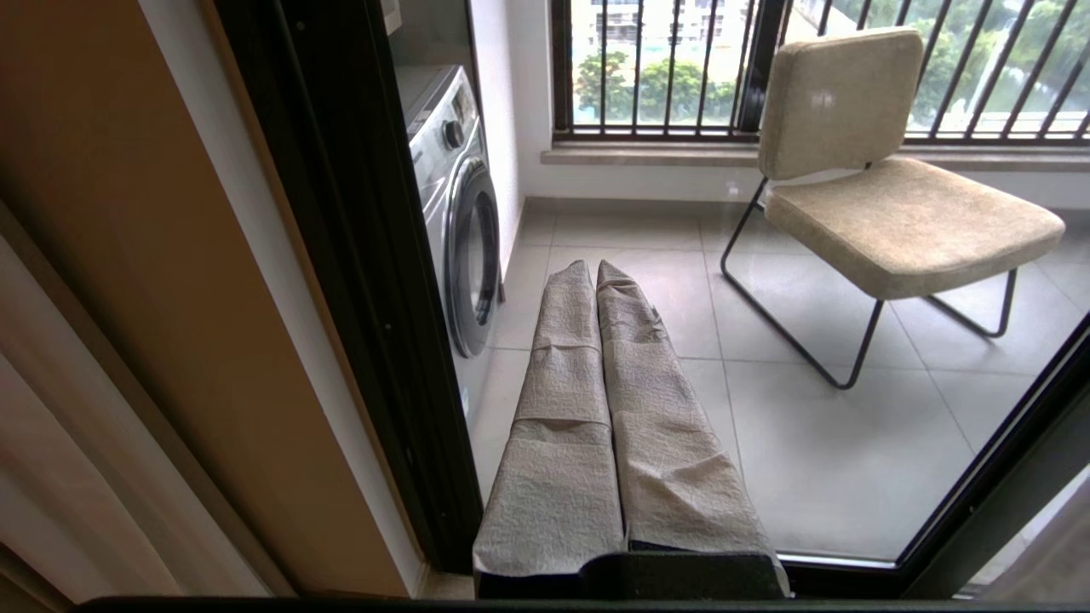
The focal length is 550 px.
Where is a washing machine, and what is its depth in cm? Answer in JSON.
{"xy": [433, 86], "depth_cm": 117.9}
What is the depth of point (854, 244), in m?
1.381
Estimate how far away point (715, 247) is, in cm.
206.1
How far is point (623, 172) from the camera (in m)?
2.101
